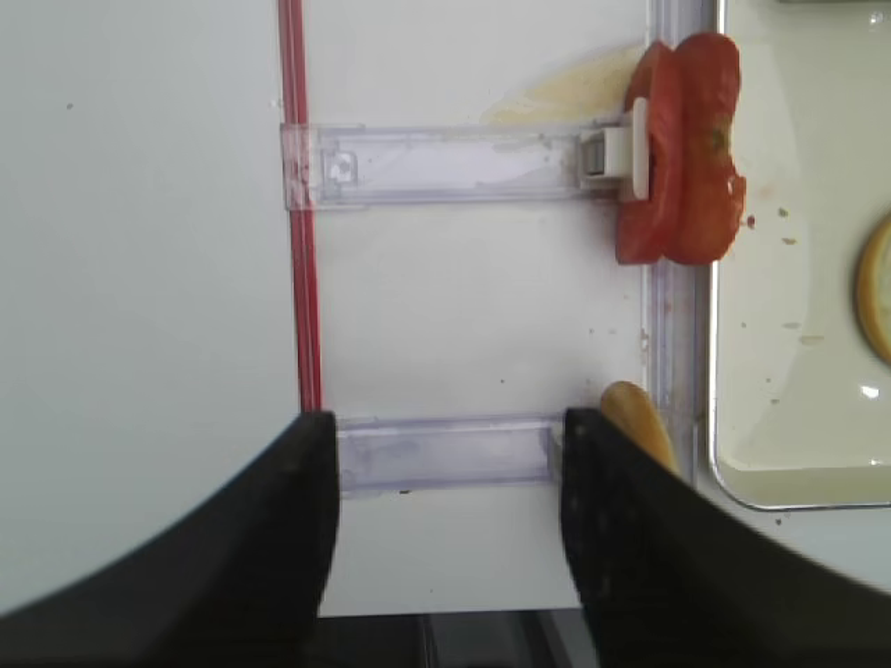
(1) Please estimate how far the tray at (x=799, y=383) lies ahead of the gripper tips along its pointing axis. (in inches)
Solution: 7.5 in
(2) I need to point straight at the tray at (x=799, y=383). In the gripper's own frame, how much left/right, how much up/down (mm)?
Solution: right 171 mm, then down 87 mm
